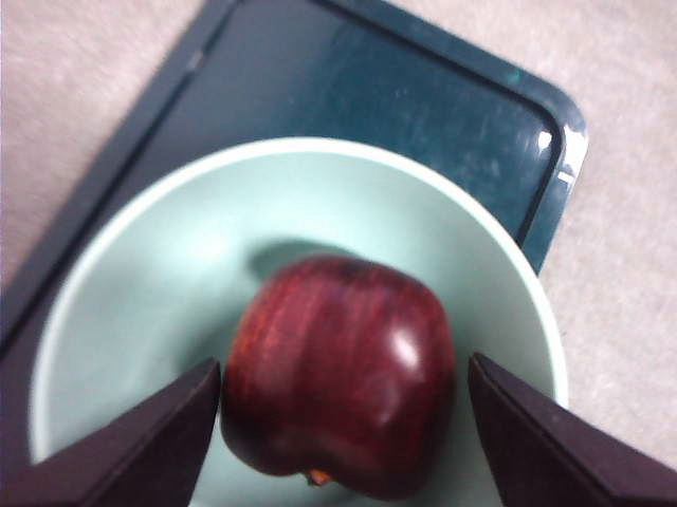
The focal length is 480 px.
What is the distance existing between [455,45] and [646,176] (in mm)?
98

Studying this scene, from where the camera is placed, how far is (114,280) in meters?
0.124

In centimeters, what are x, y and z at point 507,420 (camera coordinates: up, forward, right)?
(-3.4, 9.8, 3.3)

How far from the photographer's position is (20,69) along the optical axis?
18.9 centimetres

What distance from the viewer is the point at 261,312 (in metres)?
0.114

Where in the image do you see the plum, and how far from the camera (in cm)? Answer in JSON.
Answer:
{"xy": [341, 375], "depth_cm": 10.4}

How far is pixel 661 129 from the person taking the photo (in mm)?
212

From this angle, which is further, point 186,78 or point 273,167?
point 186,78

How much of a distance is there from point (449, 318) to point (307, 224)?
2.18 inches

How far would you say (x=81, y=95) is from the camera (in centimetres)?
18.9

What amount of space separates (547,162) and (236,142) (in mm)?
126

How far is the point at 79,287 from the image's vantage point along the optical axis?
11.4cm

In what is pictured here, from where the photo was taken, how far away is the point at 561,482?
0.260 ft

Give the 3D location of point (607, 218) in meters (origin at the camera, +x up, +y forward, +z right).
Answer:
(0.015, 0.198, 0.107)

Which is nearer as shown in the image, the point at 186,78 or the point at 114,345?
the point at 114,345

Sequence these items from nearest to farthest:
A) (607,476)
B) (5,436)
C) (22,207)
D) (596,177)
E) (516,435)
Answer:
1. (607,476)
2. (516,435)
3. (5,436)
4. (22,207)
5. (596,177)

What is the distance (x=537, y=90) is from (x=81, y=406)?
0.648 ft

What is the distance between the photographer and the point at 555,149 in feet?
0.647
